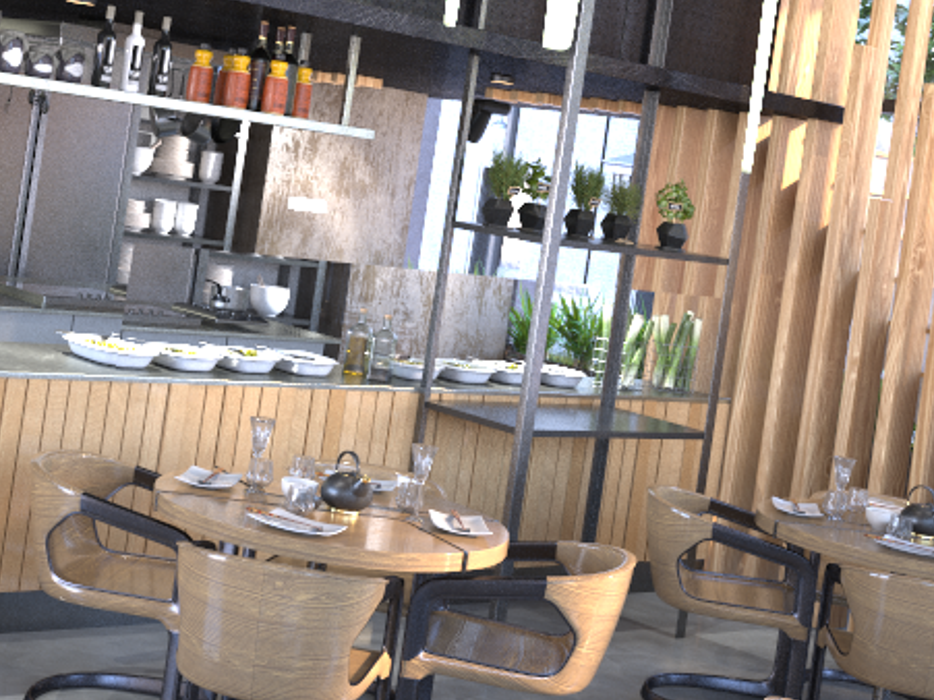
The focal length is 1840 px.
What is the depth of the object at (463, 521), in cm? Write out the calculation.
Edges: (429, 521), (491, 528)
True span ≈ 19.0 cm
Span in pixels = sqrt((491 - 429)^2 + (528 - 521)^2) = 62 px
Depth = focal length * true span / span in pixels = 1840 * 19.0 / 62 = 563.9 cm
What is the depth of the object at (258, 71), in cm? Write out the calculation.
Edges: (263, 20), (256, 111)
True span ≈ 36.7 cm
Span in pixels = sqrt((263 - 256)^2 + (111 - 20)^2) = 91 px
Depth = focal length * true span / span in pixels = 1840 * 36.7 / 91 = 742.1 cm
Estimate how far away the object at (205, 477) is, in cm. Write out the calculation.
Edges: (180, 474), (238, 483)
True span ≈ 18.2 cm
Span in pixels = sqrt((238 - 180)^2 + (483 - 474)^2) = 59 px
Depth = focal length * true span / span in pixels = 1840 * 18.2 / 59 = 567.6 cm
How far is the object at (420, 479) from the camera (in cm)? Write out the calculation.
Edges: (427, 444), (413, 514)
True span ≈ 21.9 cm
Span in pixels = sqrt((427 - 413)^2 + (514 - 444)^2) = 71 px
Depth = focal length * true span / span in pixels = 1840 * 21.9 / 71 = 567.5 cm
